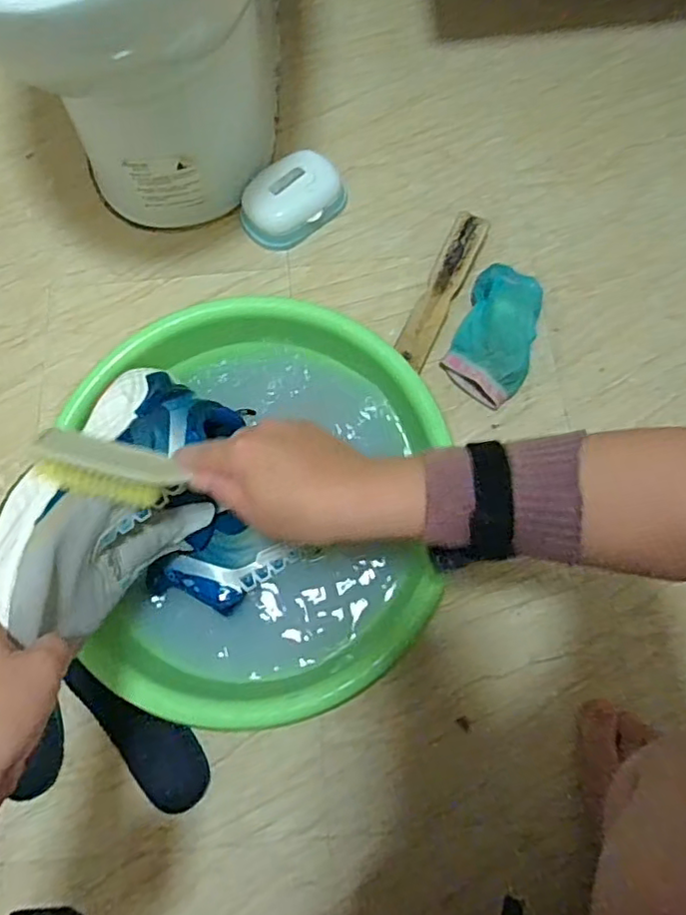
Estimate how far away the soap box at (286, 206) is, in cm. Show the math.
Opposite edges: (245, 232), (336, 168)
Real size ≈ 13.9 cm
Apparent size = sqrt((336 - 245)^2 + (232 - 168)^2) = 111 px
Focal length ≈ 610 px
Depth = focal length * real size / apparent size = 610 * 13.9 / 111 = 76.4 cm
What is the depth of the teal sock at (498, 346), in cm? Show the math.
Opposite edges: (523, 273), (471, 398)
Real size ≈ 15.6 cm
Apparent size = sqrt((523 - 471)^2 + (398 - 273)^2) = 135 px
Depth = focal length * real size / apparent size = 610 * 15.6 / 135 = 70.5 cm
